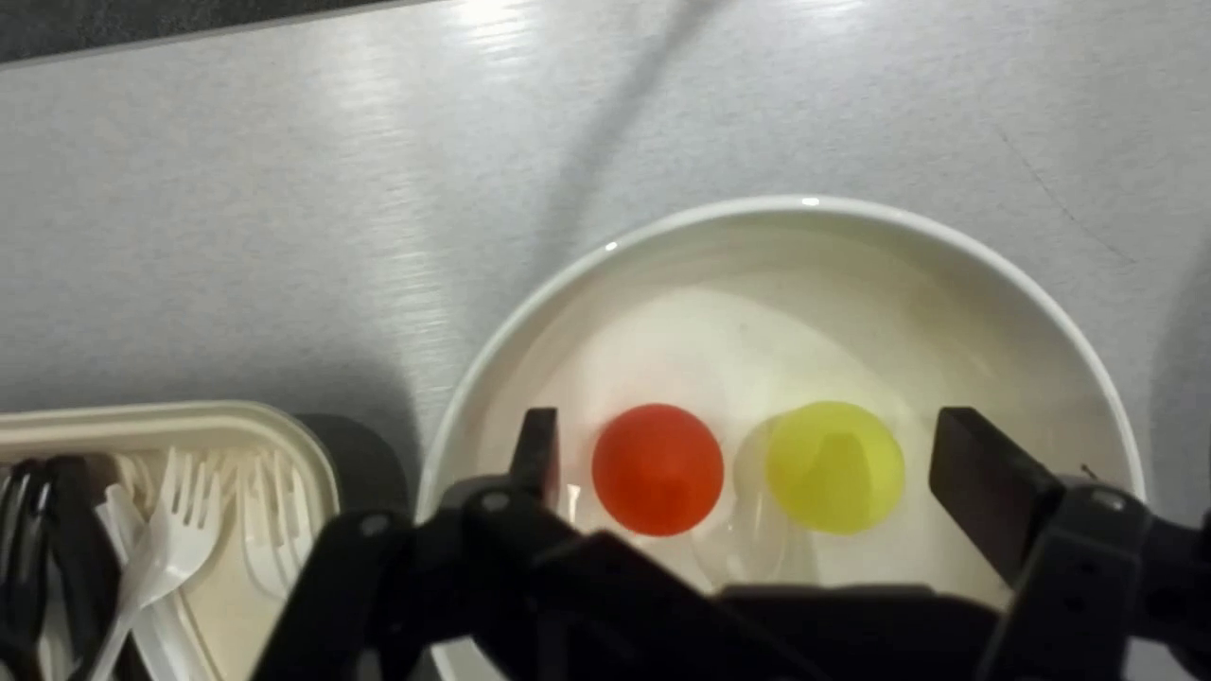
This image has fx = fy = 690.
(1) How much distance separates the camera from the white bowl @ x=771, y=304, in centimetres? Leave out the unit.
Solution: 21.2
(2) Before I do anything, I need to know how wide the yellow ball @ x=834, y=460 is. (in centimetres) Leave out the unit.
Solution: 3.9
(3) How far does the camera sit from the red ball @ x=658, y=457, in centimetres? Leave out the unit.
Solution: 20.2
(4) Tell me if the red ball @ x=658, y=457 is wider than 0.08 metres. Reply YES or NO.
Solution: NO
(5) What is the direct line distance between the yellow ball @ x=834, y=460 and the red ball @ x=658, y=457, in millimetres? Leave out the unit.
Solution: 51
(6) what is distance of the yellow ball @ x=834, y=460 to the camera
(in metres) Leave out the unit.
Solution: 0.201
